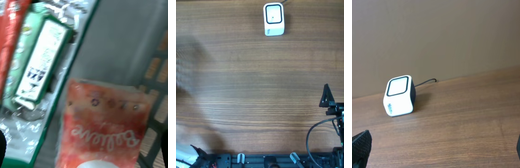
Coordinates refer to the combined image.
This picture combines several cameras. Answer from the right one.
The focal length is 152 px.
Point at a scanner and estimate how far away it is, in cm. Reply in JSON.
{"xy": [400, 95], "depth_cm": 46.7}
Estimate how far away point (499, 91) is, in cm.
46.5
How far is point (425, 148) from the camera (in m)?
0.335
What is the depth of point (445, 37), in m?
0.569
